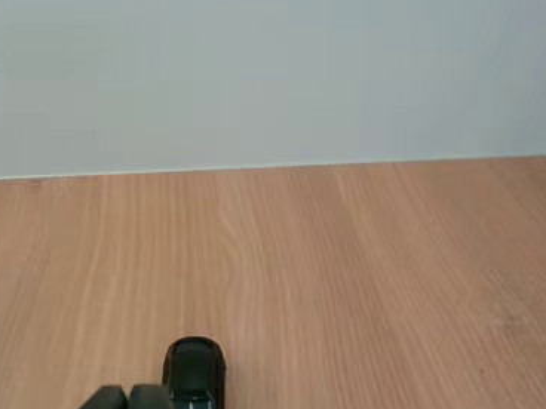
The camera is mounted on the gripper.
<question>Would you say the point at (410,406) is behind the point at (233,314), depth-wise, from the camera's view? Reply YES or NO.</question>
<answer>NO</answer>
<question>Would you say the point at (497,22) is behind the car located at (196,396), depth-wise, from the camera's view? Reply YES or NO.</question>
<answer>YES</answer>
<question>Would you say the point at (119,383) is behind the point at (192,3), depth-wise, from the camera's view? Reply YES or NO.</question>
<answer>NO</answer>
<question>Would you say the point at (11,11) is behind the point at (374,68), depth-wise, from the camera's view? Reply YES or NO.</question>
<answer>NO</answer>
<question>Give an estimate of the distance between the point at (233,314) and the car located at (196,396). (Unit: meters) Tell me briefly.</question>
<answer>From the point at (233,314) to the car located at (196,396) it is 0.076 m.</answer>
